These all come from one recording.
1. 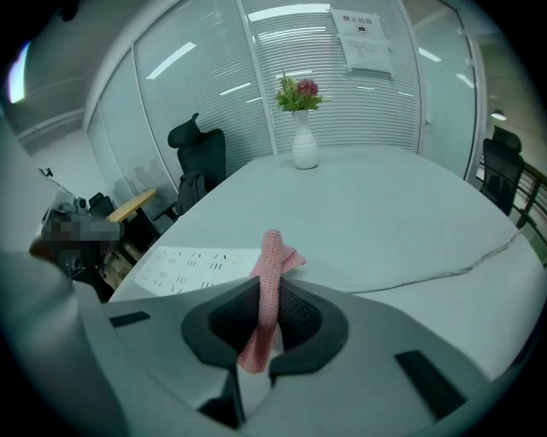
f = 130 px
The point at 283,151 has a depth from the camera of 85 cm.
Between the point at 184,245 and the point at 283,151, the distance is 84 cm.
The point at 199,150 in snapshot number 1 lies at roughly 83 cm from the camera.
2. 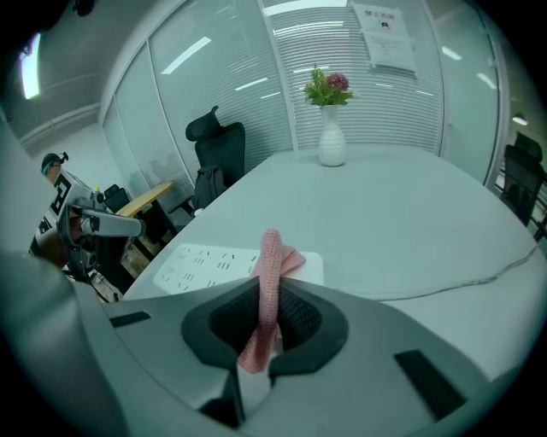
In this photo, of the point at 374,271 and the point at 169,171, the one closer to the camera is the point at 374,271.
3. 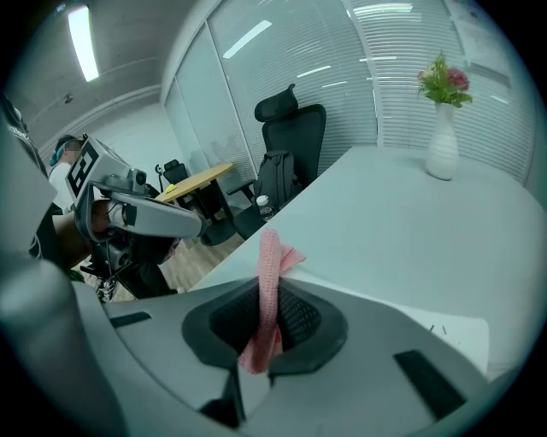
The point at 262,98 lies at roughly 82 cm from the camera.
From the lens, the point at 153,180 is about 236 cm away.
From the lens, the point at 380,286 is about 10 cm away.
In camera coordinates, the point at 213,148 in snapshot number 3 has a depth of 165 cm.
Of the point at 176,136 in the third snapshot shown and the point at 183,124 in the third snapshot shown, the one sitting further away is the point at 176,136 in the third snapshot shown.
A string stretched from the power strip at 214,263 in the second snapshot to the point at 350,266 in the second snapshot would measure 17 cm.
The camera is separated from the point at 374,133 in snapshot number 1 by 63 cm.
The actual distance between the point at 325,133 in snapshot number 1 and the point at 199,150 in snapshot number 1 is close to 89 cm.
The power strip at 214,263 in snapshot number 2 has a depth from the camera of 15 cm.
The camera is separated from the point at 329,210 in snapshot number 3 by 24 cm.
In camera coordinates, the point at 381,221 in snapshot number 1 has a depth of 18 cm.
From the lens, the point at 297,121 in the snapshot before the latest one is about 72 cm away.
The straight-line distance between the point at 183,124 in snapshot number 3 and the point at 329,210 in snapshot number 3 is 285 cm.
